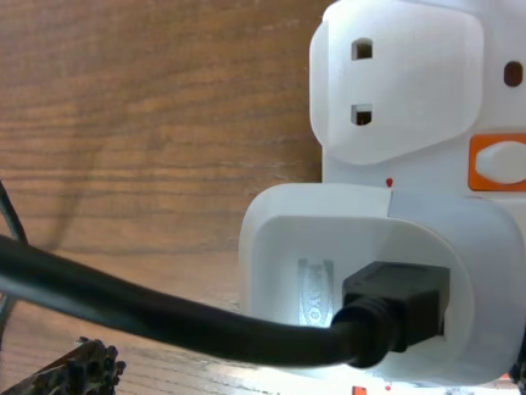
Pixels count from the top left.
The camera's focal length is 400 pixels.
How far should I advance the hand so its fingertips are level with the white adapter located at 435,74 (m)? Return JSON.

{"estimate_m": 0.042}

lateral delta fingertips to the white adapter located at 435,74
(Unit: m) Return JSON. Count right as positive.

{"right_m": 0.038}

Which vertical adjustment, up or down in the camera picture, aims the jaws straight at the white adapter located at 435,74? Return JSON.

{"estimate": "up"}

